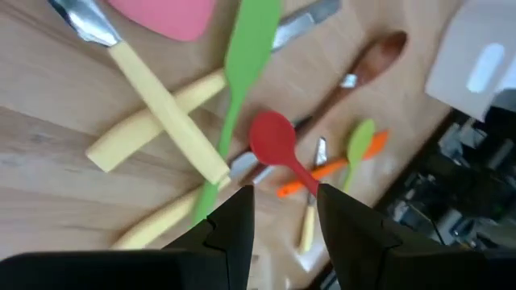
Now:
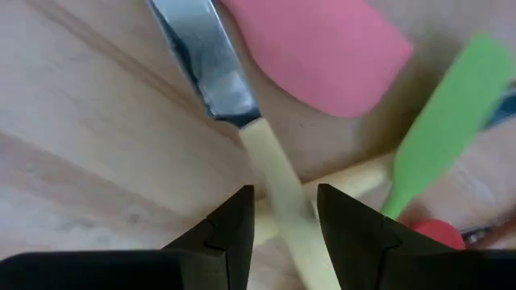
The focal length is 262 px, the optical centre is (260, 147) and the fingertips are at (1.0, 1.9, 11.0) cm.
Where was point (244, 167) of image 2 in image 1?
[118, 83]
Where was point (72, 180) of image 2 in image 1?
out of view
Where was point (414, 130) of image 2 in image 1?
[232, 43]
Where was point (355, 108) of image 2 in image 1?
[190, 32]
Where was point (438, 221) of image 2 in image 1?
[275, 113]
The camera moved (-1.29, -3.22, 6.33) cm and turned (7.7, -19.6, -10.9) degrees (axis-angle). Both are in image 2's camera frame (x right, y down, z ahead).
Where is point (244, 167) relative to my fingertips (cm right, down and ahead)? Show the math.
Match in image 1: (118, 83)
Lens distortion: small
Corrected for the turn = (118, 83) rotated by (-7.7, 19.6, 10.9) degrees = (230, 110)
Shift in y = 110 - 167 = -57 px
Pixels from centre = 110 - 147 = -37 px
Depth = (focal length · move down - pixels from centre · move ahead) / shift = (262 · (-3.22) - (-37) · 6.33) / (-57) = (-843.64 - (-234.21)) / (-57) = -609.43 / (-57) = 10.7 cm
Right of the camera = (x - centre x) · depth / focal length = (244 - 260) · 10.7 / 262 = -0.7 cm
Down from the camera = (y - centre y) · depth / focal length = (167 - 147) · 10.7 / 262 = 0.8 cm
Offset = (right, down, depth) - fingertips = (-0.7, 0.8, 10.7) - (1.0, 1.9, 11.0) = (-1.7, -1.1, -0.3) cm
Between the fingers? maybe
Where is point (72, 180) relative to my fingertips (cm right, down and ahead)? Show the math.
Match in image 1: out of view, so can't triangulate
Estimated depth ≈ 9.9 cm
Right of the camera = (x - centre x) · depth / focal length = (72 - 260) · 9.9 / 262 = -7.1 cm
Down from the camera = (y - centre y) · depth / focal length = (180 - 147) · 9.9 / 262 = 1.2 cm
Offset = (right, down, depth) - fingertips = (-7.1, 1.2, 9.9) - (1.0, 1.9, 11.0) = (-8.1, -0.7, -1.1) cm
Between the fingers? no
